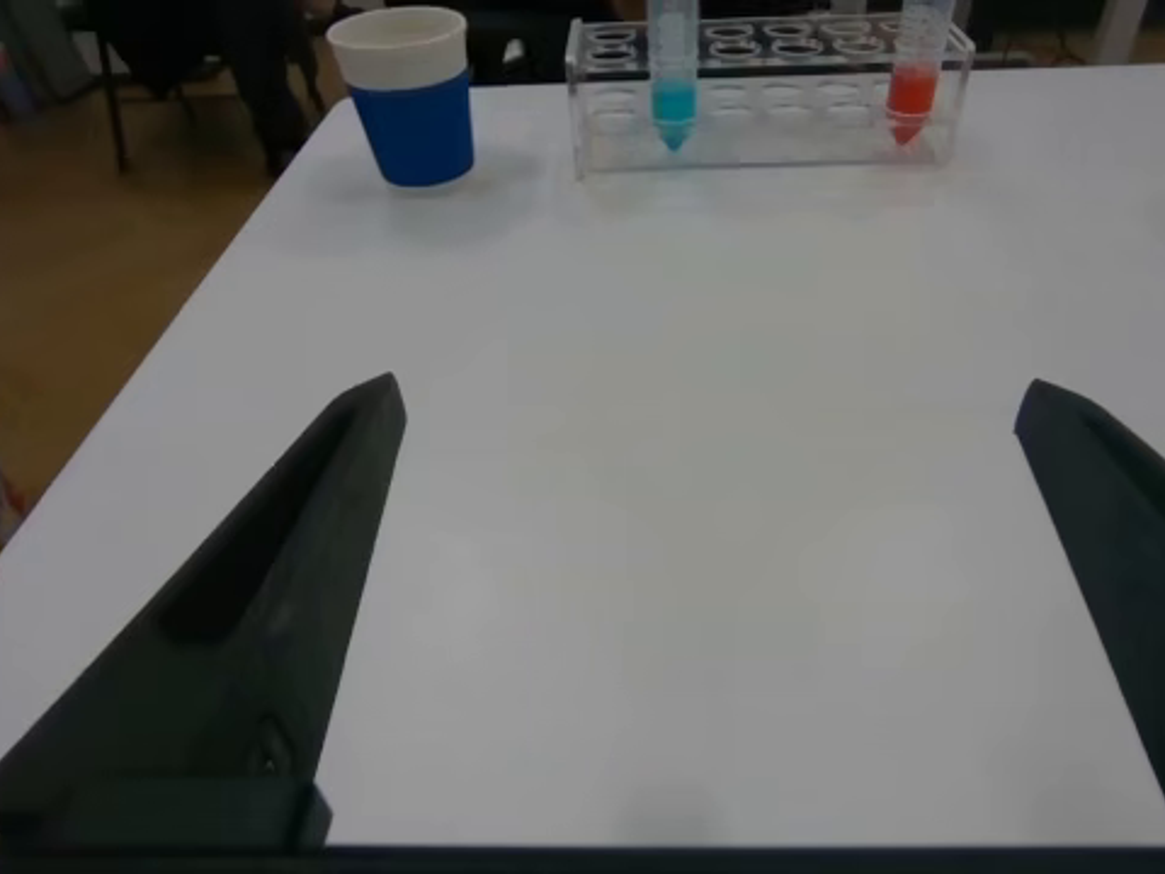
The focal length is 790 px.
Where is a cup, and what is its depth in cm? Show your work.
Pixel: (401, 47)
Edges: (356, 103), (467, 93)
Span in pixels = √((467 - 356)² + (103 - 93)²) = 111 px
True span ≈ 6.3 cm
Distance from the camera = focal length · true span / span in pixels = 790 · 6.3 / 111 = 44.8 cm
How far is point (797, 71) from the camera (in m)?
0.507
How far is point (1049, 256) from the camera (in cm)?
41.6
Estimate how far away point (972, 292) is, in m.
0.393
